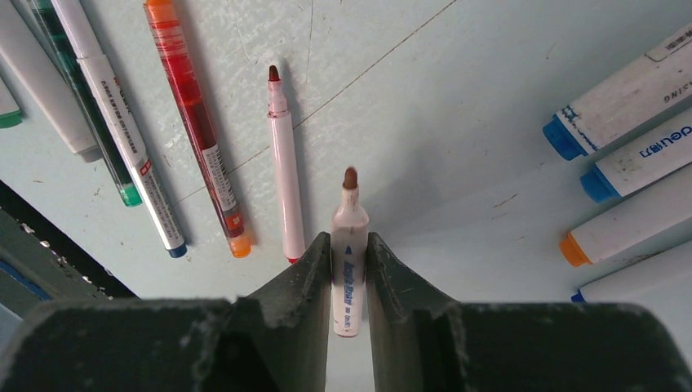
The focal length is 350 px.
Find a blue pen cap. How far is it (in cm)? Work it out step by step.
Pixel: (565, 144)
Endpoints: (548, 123), (575, 156)
Size in the image = sqrt((575 - 548)^2 + (156 - 123)^2) = 43 px
Physical size: about 1.2 cm
Distance = focal length * physical size / size in the image = 350 * 1.2 / 43 = 9.8 cm
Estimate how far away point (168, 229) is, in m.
0.173
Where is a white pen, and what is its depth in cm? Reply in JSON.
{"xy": [92, 60], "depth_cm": 13.1}
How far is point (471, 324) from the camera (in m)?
0.033
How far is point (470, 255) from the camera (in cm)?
14.5
